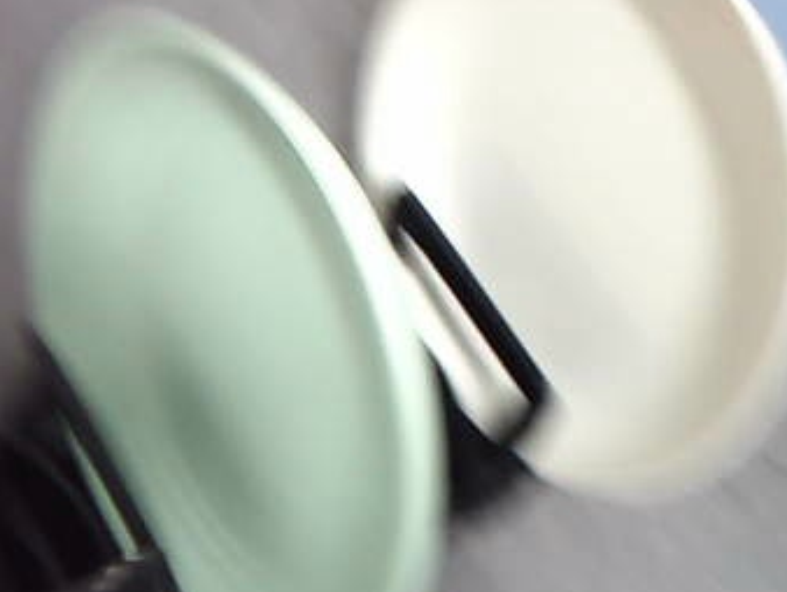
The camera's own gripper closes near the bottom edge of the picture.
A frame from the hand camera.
The green plate at pixel (231, 355) is located 206 mm from the end effector's fingertips.
